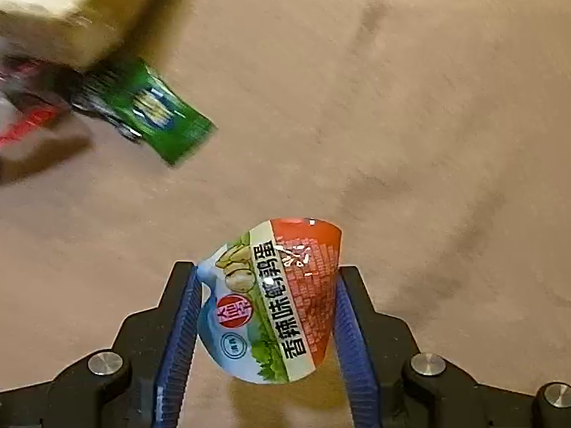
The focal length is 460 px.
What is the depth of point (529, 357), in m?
0.156
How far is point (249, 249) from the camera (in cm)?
11.1
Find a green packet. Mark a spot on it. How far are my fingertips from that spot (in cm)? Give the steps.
Where the fingertips would meet: at (264, 293), depth ~ 12.9 cm
Green packet: at (151, 106), depth ~ 18.9 cm
Forward = object depth - fingertip depth = 18.9 - 12.9 = 6.0 cm
Right of the fingertips ~ -4.7 cm
Down from the fingertips ~ -6.2 cm
Distance = sqrt(forward**2 + right**2 + down**2) = sqrt(6.0**2 + (-4.7)**2 + (-6.2)**2) = 9.8 cm
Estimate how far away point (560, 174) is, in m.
0.172
